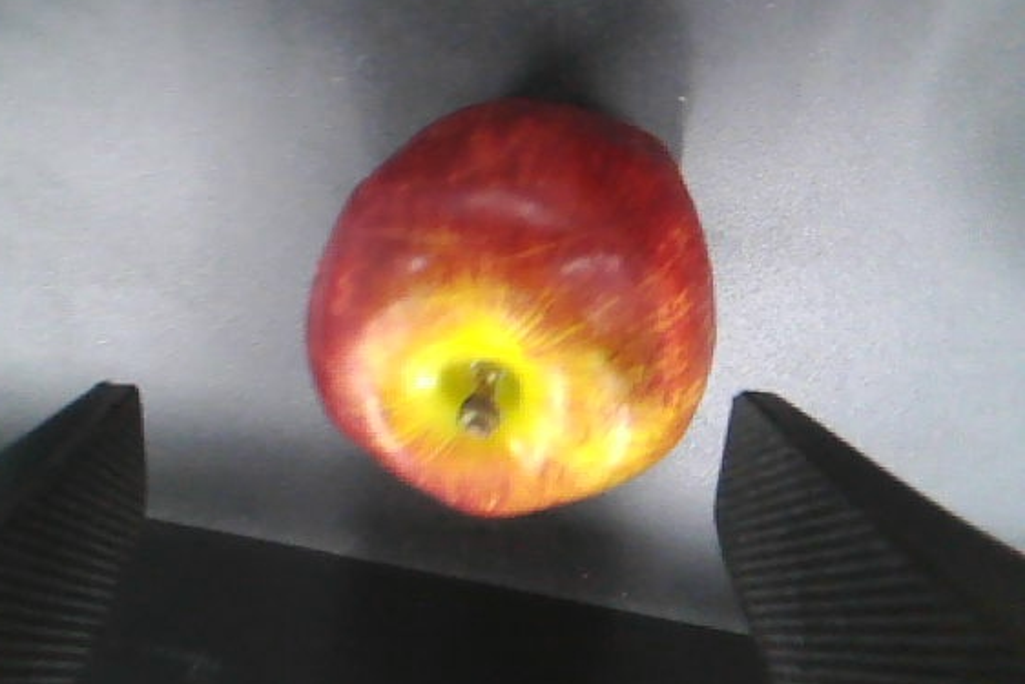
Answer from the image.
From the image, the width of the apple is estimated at 0.070 metres.
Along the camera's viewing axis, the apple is 0.137 metres out.
